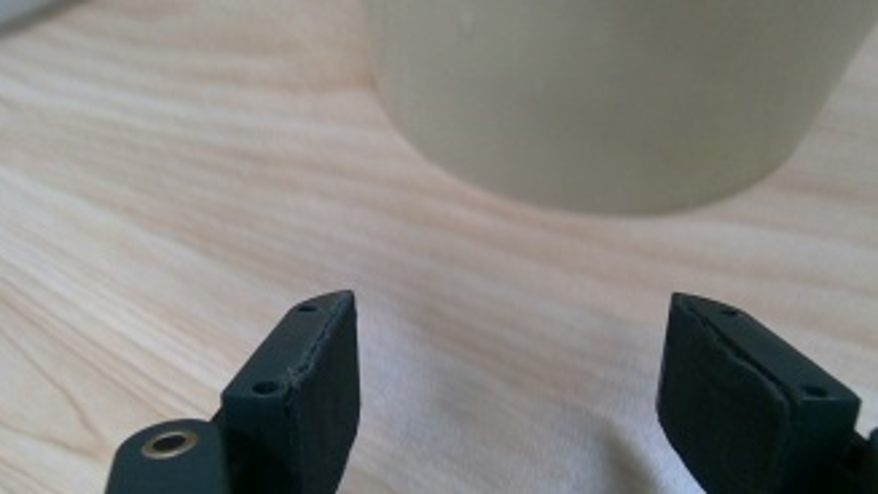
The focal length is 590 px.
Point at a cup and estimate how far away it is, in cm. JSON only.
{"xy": [600, 103], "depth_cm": 12.1}
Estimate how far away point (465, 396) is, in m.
0.122
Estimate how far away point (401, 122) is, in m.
0.161
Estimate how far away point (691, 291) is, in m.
0.135
